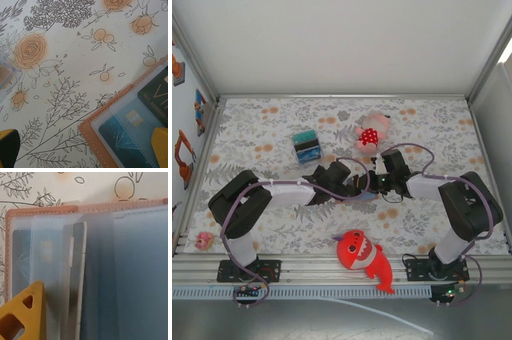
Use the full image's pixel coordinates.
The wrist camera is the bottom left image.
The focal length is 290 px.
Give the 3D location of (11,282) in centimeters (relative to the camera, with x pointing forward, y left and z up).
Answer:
(16.9, 4.3, -1.6)

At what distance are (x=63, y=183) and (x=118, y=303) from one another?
0.06 metres

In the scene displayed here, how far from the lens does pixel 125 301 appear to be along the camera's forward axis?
4.45 inches

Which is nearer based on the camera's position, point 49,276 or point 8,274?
point 49,276

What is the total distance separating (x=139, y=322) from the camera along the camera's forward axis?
109 millimetres

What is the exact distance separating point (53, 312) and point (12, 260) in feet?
0.16

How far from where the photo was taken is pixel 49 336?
0.442 ft

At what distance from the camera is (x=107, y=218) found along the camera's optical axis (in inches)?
4.71

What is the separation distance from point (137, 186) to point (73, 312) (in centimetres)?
5.5

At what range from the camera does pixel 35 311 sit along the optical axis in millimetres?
120

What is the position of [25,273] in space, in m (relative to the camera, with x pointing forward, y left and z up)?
(0.155, 0.032, -0.010)

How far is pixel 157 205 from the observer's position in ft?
0.35

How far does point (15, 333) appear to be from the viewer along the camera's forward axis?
0.397 feet

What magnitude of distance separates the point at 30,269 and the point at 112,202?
0.194 feet

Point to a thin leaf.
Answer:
[73, 282]

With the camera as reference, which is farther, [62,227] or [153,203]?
[62,227]

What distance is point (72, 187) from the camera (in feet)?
0.44
